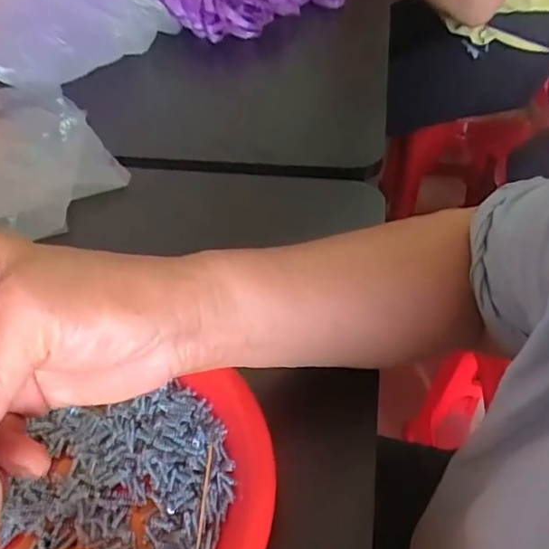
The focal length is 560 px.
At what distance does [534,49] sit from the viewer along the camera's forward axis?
3.712 feet

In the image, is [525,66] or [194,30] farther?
[525,66]

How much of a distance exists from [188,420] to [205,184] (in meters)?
0.272

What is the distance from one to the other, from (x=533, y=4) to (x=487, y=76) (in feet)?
0.438

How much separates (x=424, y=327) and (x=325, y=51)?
1.896 feet

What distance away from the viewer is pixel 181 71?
700 millimetres

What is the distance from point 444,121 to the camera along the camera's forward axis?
1202 mm

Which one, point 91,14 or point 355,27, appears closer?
point 91,14

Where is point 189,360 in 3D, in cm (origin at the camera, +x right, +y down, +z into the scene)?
(-3.9, 4.0, 25.5)

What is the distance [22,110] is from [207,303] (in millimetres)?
416

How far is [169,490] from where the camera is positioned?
0.286 m

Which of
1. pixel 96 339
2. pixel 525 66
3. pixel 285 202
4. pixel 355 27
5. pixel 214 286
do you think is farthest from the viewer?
pixel 525 66

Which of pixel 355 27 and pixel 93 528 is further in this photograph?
pixel 355 27

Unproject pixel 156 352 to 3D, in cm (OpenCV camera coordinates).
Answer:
(-5.1, 3.4, 24.0)

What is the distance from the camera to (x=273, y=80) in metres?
0.711

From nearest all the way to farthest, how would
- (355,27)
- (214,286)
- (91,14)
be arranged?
(214,286)
(91,14)
(355,27)

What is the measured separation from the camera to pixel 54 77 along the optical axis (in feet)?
2.019

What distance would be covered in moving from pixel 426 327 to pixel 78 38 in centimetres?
50.9

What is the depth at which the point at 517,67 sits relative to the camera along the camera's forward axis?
1.124m

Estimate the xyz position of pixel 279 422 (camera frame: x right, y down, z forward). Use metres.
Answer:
(0.003, 0.111, 0.408)

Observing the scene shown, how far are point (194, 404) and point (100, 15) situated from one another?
0.506 meters

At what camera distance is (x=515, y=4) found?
3.633ft

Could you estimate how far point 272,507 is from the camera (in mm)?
268
